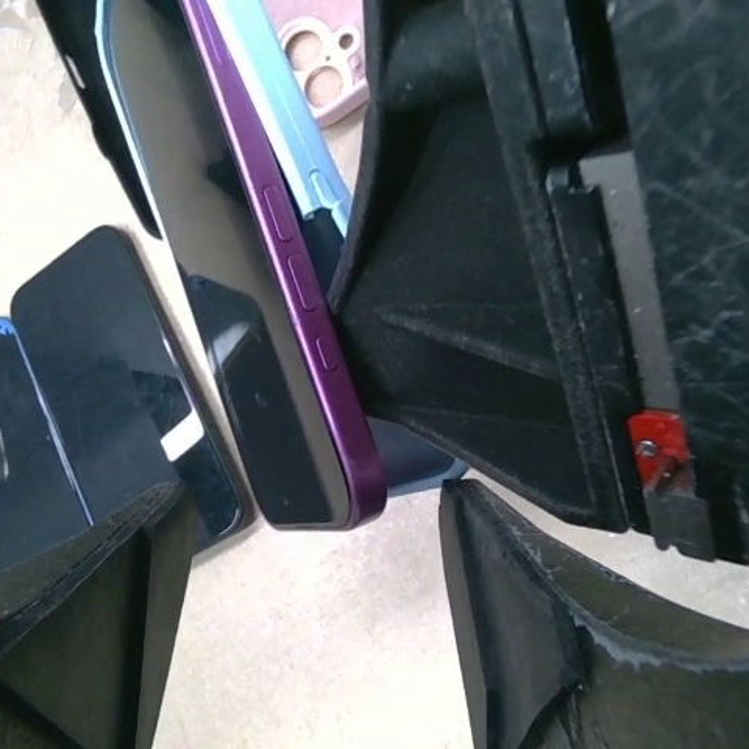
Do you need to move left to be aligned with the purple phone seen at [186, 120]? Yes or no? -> yes
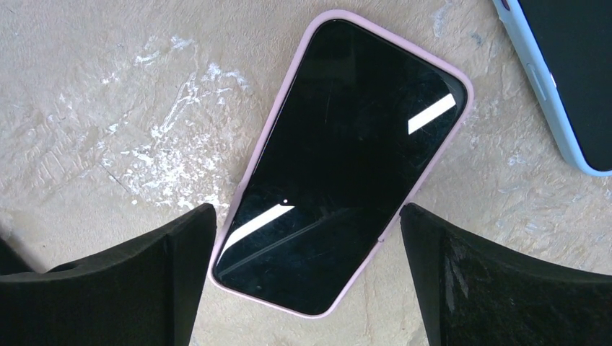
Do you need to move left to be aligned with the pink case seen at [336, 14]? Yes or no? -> no
